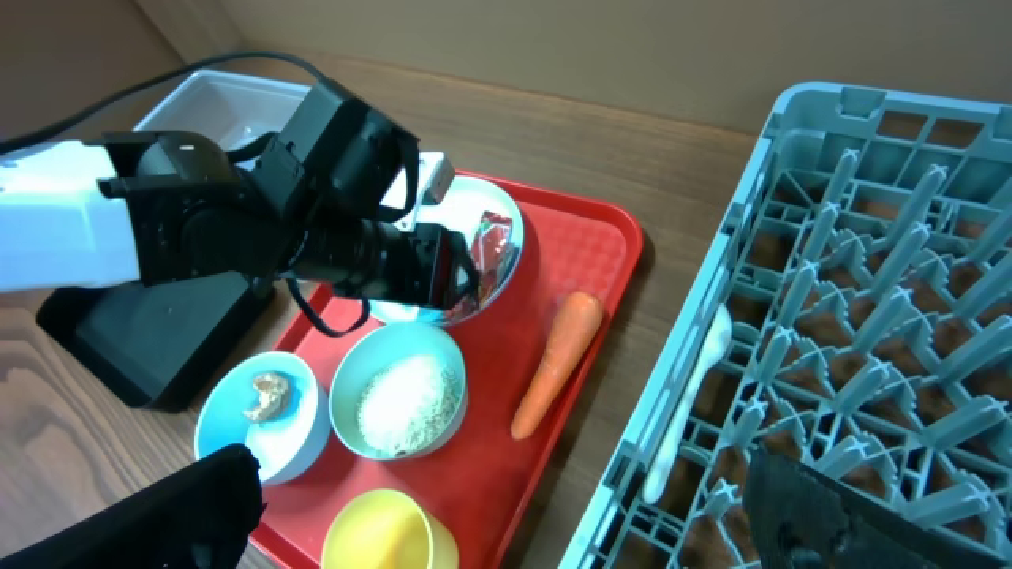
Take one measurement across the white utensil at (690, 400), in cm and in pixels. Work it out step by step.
True size: about 14.7 cm
Edge pixels: (646, 502), (728, 315)
Size in pixels = sqrt((728 - 646)^2 + (502 - 315)^2) = 204 px
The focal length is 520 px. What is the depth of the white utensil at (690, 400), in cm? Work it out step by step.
Distance = focal length * true size / size in pixels = 520 * 14.7 / 204 = 37.5 cm
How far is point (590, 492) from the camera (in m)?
0.380
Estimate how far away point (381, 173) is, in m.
0.311
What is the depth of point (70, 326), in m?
0.624
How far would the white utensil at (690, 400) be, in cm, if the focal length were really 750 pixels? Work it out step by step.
Distance = focal length * true size / size in pixels = 750 * 14.7 / 204 = 54.0 cm
